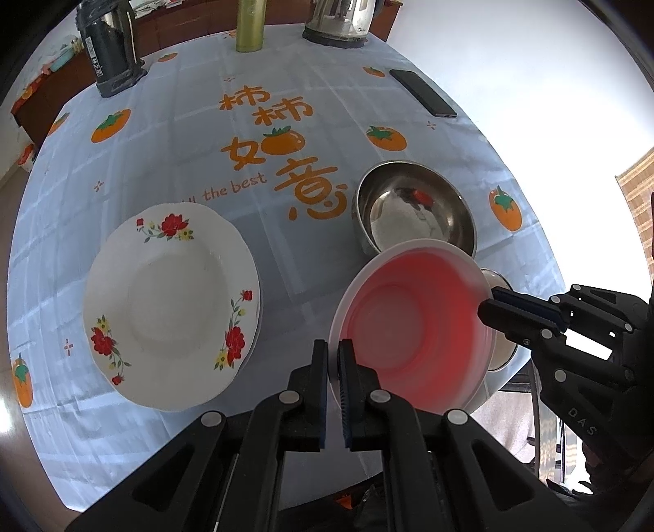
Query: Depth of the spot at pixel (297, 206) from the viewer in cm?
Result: It's roughly 25.6 cm from the lens.
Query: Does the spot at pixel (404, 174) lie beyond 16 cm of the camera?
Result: yep
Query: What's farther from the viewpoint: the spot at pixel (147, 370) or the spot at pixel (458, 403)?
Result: Looks like the spot at pixel (147, 370).
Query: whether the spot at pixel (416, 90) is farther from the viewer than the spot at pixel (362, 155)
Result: yep
